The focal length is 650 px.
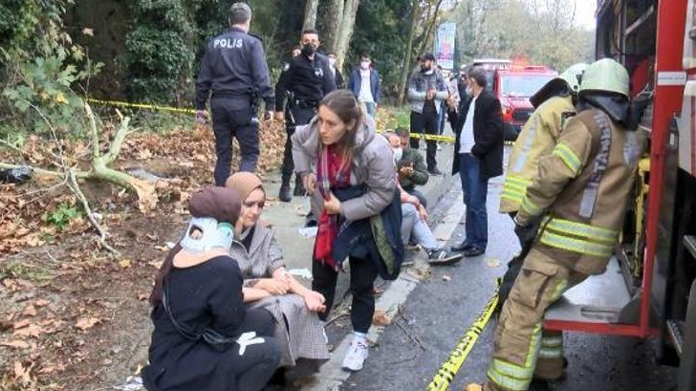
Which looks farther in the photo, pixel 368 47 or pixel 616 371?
pixel 368 47

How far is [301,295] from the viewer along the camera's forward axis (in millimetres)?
3523

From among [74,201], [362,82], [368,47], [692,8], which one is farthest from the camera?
[368,47]

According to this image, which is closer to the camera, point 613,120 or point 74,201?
point 613,120

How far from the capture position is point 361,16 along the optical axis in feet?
78.4

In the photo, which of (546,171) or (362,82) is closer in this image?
(546,171)

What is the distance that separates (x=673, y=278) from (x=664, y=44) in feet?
3.38

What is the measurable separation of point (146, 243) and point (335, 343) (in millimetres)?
2198

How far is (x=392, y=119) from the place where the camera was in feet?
65.8

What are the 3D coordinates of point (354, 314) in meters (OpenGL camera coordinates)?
(0.04, -0.73, -3.97)

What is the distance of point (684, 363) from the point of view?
2337 mm

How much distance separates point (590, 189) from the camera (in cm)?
311

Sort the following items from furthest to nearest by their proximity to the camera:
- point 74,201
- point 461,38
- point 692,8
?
point 461,38 > point 74,201 > point 692,8

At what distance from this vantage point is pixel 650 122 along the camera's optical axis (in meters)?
3.46

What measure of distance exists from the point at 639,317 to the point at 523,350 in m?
0.59

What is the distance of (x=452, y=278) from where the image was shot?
566 centimetres

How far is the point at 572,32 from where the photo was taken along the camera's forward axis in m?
69.6

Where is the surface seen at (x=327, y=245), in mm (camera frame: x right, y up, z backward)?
(-122, -295, -3843)

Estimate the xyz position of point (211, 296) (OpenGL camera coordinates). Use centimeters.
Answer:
(-57, -43, -271)

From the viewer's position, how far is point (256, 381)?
2.92 m

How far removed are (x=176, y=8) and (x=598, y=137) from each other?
13138mm

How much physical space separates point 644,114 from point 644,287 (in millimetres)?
1295

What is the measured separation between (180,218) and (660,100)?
15.4 ft
